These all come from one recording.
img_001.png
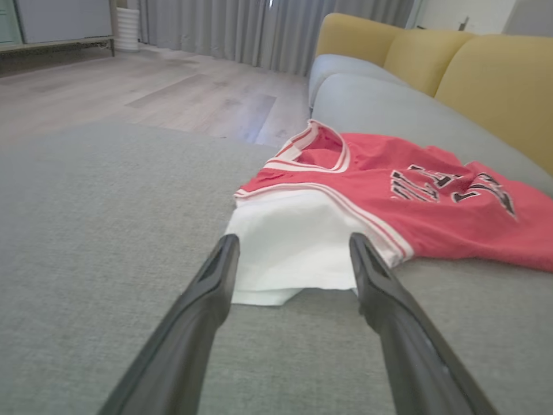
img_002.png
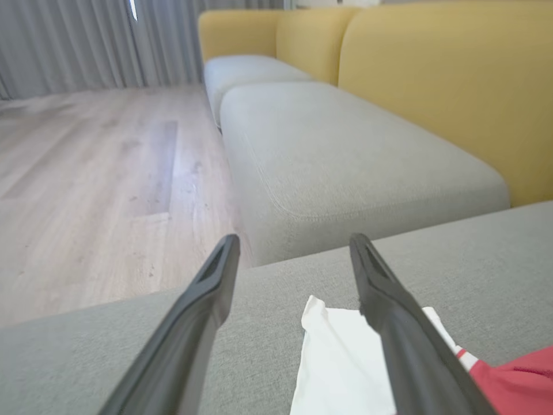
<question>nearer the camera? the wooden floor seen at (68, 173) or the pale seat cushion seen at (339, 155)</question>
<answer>pale seat cushion</answer>
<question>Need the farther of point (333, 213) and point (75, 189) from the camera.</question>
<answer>point (75, 189)</answer>
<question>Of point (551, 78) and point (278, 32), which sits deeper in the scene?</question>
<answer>point (278, 32)</answer>
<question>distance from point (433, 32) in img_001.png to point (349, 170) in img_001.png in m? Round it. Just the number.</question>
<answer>1.93</answer>
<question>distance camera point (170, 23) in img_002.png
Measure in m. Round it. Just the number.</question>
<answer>2.90</answer>
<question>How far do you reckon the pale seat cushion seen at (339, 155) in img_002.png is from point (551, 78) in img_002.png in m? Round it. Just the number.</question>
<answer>0.46</answer>
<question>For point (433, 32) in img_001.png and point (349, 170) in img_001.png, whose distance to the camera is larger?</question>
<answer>point (433, 32) in img_001.png</answer>
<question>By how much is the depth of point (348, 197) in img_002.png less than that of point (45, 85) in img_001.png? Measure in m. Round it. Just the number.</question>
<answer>1.08</answer>
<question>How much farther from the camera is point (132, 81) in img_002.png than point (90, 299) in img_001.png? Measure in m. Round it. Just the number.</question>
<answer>2.91</answer>
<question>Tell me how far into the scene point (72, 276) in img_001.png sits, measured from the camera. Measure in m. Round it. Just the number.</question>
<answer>0.17</answer>
